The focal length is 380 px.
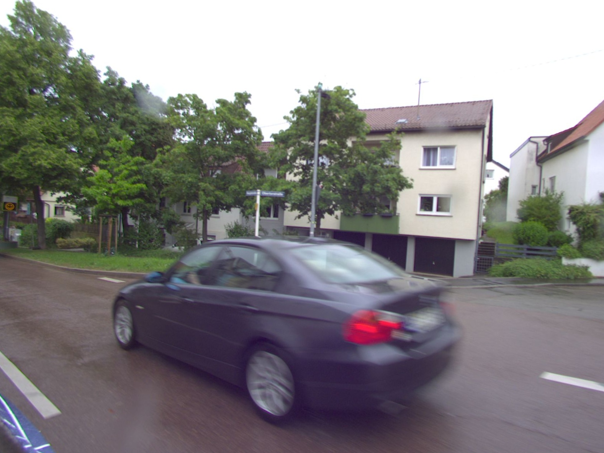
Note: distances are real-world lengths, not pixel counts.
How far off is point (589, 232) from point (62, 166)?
27034mm

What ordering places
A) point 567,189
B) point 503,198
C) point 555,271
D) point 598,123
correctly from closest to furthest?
point 555,271 → point 598,123 → point 567,189 → point 503,198

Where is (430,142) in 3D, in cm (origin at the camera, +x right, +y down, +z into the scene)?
(751, -478, 2204)

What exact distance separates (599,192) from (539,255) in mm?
4438

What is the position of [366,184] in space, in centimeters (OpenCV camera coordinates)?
(263, -165, 1539)

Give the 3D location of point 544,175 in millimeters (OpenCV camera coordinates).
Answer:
(17541, -3555, 27137)

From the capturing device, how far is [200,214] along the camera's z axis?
2485 cm

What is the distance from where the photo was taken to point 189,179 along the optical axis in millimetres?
18025

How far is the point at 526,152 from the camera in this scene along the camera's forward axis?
28496 mm

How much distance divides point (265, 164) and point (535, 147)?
67.8 ft

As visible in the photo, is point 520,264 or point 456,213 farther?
point 456,213

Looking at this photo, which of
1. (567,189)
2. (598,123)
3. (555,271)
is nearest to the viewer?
(555,271)

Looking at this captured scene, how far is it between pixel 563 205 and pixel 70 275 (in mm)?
26022

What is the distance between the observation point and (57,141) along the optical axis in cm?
2115

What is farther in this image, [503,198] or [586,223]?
[503,198]

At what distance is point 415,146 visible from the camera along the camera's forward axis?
73.6ft

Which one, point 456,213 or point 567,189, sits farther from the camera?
point 567,189

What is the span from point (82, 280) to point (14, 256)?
37.7 feet

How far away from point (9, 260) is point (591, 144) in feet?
97.8

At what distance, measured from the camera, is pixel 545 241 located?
791 inches

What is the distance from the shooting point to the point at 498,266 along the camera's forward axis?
2083 cm

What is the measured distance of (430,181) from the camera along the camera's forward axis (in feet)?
72.3

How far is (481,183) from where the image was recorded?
21.4m
